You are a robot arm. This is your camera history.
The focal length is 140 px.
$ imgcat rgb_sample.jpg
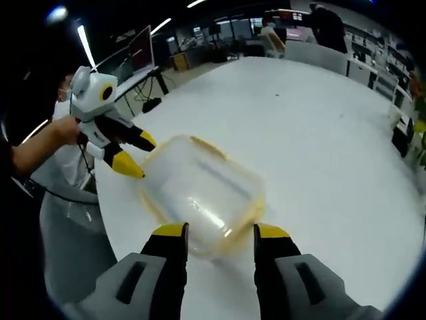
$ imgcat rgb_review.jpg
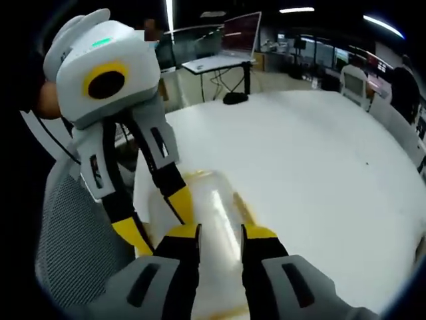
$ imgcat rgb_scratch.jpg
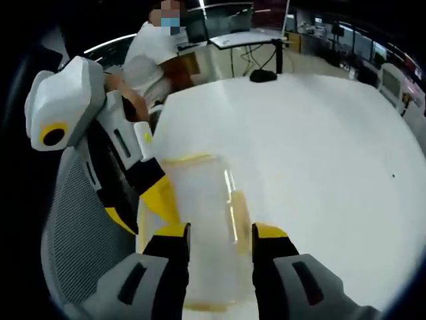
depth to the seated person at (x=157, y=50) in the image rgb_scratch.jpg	480 mm
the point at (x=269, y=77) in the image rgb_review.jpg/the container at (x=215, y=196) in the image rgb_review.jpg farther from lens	the point at (x=269, y=77) in the image rgb_review.jpg
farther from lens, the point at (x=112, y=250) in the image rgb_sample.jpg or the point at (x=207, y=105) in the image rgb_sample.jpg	the point at (x=207, y=105) in the image rgb_sample.jpg
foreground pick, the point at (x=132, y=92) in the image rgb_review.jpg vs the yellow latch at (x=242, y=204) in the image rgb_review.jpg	the point at (x=132, y=92) in the image rgb_review.jpg
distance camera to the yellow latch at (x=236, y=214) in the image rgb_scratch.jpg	191 mm
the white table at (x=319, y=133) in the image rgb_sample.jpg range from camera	246 mm
